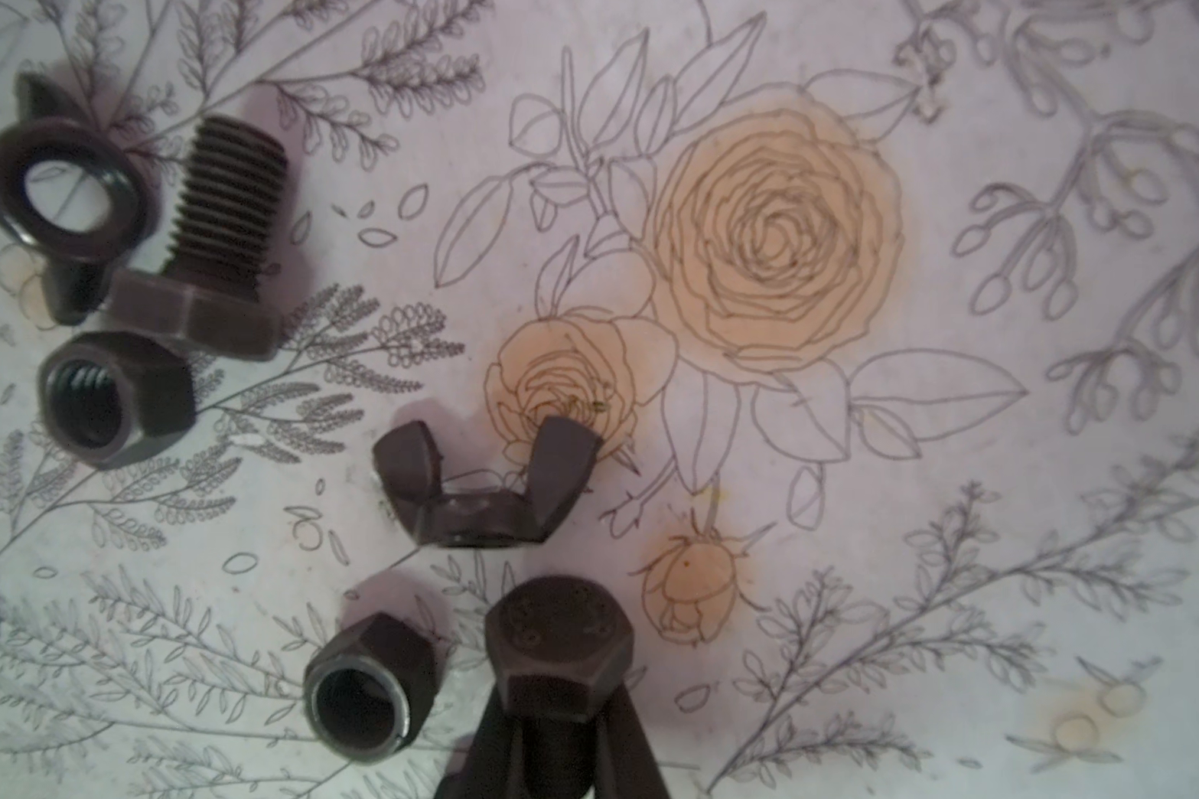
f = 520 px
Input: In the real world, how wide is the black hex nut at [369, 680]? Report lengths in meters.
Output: ~0.022 m
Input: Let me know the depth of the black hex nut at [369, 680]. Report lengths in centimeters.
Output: ~9.5 cm
